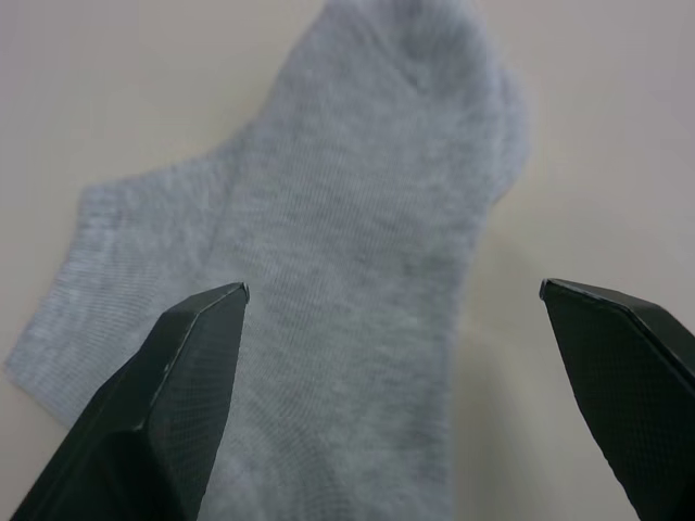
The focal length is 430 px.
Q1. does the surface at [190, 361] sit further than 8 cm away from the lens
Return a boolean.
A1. False

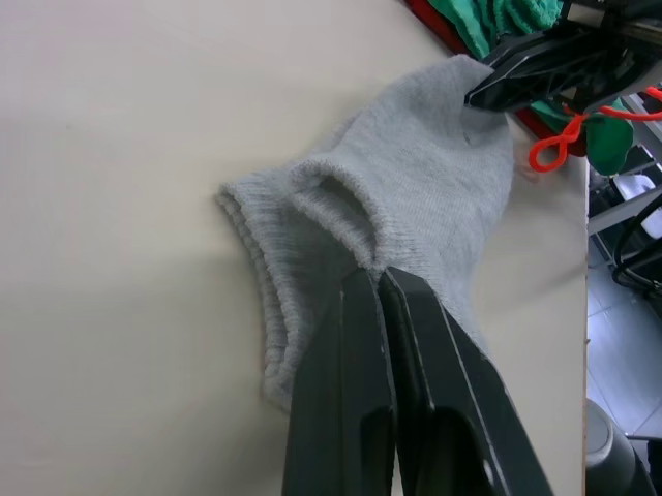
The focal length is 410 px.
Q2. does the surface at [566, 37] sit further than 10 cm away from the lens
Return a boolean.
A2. True

